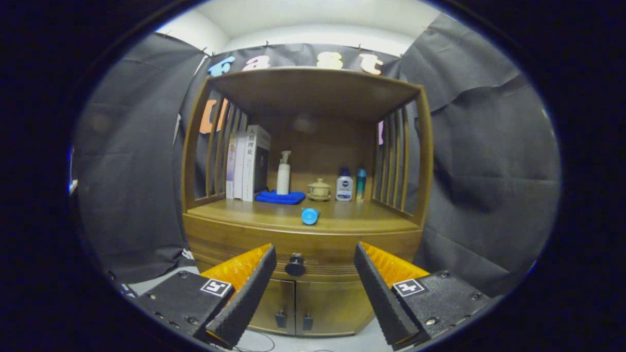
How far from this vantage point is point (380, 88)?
35.3 centimetres

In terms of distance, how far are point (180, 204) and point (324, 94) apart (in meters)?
1.20

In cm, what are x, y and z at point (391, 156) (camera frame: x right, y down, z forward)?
(25.4, -7.6, 49.6)

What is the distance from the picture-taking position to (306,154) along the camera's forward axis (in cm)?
70.3

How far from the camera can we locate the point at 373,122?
64.9 cm

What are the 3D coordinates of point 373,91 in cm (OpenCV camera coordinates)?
(16.4, -27.0, 37.9)

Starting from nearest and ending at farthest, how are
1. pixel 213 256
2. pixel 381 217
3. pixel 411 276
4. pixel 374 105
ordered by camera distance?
pixel 411 276 → pixel 213 256 → pixel 381 217 → pixel 374 105

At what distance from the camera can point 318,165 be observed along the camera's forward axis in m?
0.70

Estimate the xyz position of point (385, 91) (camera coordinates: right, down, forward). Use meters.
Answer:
(0.195, -0.269, 0.365)

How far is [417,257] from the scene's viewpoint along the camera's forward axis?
0.76 m

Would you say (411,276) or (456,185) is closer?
(411,276)

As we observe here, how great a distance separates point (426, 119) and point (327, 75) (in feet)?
0.87

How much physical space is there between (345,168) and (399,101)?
39.1 cm

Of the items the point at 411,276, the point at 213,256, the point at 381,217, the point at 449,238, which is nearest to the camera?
the point at 411,276

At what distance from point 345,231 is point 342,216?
97 mm

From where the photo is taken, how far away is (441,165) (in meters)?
0.73

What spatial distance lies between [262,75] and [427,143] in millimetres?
434

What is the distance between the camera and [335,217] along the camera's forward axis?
1.287ft

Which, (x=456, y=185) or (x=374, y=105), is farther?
(x=456, y=185)

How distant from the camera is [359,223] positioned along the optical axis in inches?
13.68

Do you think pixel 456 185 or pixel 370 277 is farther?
pixel 456 185

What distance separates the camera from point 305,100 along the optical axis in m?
0.48

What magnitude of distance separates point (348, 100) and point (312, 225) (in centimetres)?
42.4
